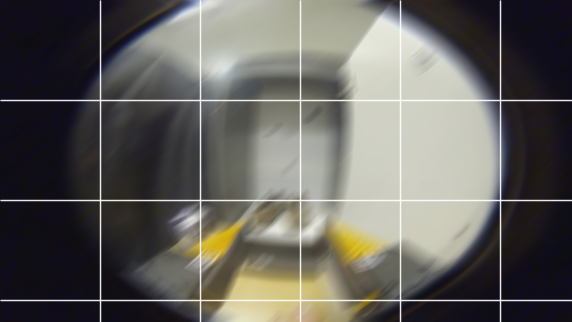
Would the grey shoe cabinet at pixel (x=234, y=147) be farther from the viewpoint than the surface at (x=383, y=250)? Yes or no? Yes
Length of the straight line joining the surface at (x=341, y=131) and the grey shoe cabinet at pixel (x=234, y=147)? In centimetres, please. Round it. 36
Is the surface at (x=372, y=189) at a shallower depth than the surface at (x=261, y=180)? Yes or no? Yes
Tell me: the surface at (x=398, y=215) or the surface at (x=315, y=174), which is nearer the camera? surface at (x=398, y=215)
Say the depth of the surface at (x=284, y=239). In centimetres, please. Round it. 40
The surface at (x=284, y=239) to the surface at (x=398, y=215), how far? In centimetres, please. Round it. 35
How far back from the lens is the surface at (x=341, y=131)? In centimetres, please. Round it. 46
